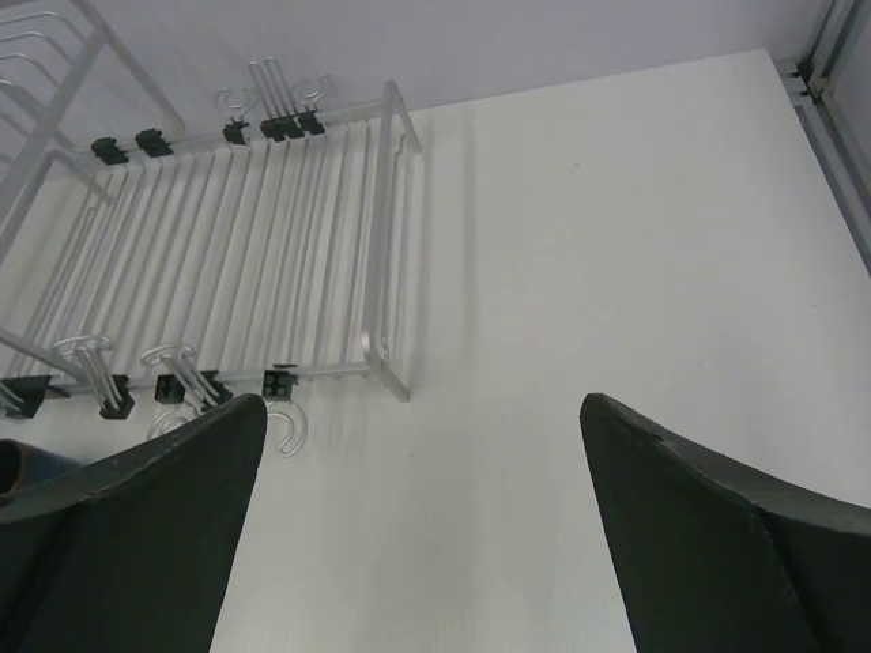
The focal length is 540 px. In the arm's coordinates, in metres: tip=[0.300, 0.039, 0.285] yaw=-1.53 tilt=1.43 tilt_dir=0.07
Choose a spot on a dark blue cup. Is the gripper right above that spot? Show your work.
Dark blue cup: at (25, 465)
Where the gripper would land: (516, 558)
Error right in the picture ≈ -0.375 m
Error up in the picture ≈ 0.069 m
Picture right, in the arm's axes = (cos(yaw), sin(yaw)) = (cos(-1.53), sin(-1.53)) = (0.041, -0.999)
Picture up, in the arm's axes = (-sin(yaw), cos(yaw)) = (0.999, 0.041)
Move = error right × picture right + error up × picture up = -0.375 × (0.041, -0.999) + 0.069 × (0.999, 0.041) = (0.054, 0.377) m
Target = tip + move = (0.300, 0.039) + (0.054, 0.377) = (0.354, 0.416) m
Length of the move = √(0.054² + 0.377²) = 0.381 m
Lined up (within 0.02 m)? 0.381 ≥ 0.02, so no
